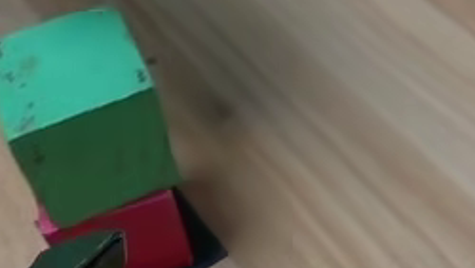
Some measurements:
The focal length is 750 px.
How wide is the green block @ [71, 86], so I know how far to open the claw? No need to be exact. About 0.04 metres
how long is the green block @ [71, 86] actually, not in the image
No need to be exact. About 0.06 metres
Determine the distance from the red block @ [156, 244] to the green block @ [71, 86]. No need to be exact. About 0.06 metres
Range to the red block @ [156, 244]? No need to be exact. About 0.24 metres
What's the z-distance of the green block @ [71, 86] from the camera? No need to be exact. About 0.20 metres
